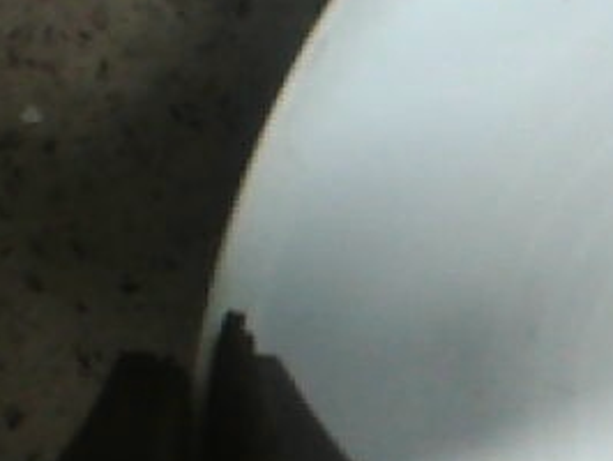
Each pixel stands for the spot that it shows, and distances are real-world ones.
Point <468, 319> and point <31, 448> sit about 6 cm from each other.
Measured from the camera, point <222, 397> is 12 cm away.
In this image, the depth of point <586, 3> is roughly 15 cm.
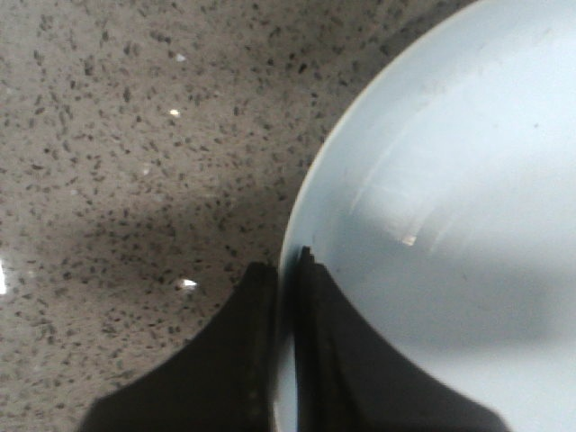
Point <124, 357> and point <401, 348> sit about 9 cm from each other.
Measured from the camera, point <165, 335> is 14 cm away.
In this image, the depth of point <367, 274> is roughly 14 cm.
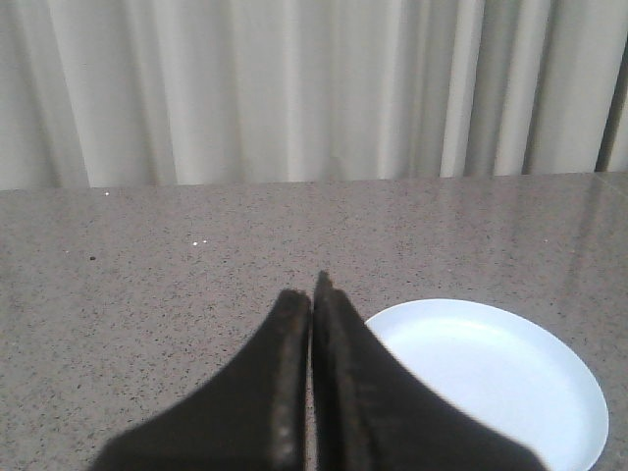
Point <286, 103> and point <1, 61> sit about 40 cm from each other.
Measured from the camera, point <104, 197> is 71 cm away.
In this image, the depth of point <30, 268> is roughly 54 cm.
